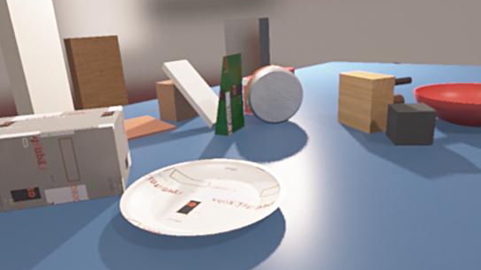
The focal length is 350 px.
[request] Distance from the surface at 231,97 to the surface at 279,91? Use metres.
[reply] Around 0.077 m
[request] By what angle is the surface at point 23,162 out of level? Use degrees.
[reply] Around 90°
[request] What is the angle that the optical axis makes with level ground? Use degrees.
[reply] Around 17°
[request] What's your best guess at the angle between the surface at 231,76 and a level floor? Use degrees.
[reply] Around 90°
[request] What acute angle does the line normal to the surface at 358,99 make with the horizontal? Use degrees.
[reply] Around 0°
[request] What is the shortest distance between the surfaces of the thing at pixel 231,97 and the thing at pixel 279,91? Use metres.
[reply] Around 0.006 m
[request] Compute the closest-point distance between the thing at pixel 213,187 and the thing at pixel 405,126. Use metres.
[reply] Around 0.176 m
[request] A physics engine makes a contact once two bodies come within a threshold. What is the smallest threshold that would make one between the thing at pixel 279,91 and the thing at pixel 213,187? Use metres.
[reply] Around 0.173 m
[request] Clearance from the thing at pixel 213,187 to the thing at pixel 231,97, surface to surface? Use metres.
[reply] Around 0.126 m
